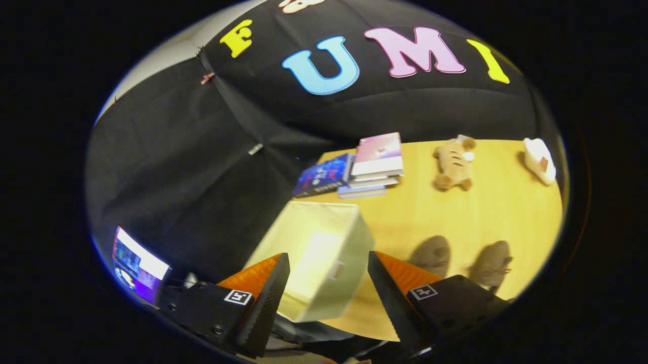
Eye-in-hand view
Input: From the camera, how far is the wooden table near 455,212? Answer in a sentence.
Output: From the look of it, the wooden table near 455,212 is 13.3 in from the camera.
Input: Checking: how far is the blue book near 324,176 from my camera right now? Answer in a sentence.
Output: The depth of the blue book near 324,176 is 25.4 in.
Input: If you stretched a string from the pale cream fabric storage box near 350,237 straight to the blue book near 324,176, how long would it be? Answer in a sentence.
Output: distance from the pale cream fabric storage box near 350,237 to the blue book near 324,176 is roughly 16.0 in
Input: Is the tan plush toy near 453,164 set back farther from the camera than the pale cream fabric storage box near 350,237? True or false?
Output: true
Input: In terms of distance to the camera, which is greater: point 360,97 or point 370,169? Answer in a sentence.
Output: Depth comparison of point 360,97 and point 370,169: the farther is point 360,97.
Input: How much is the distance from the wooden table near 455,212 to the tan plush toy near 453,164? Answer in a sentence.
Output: The direct distance between the wooden table near 455,212 and the tan plush toy near 453,164 works out to 6.6 in.
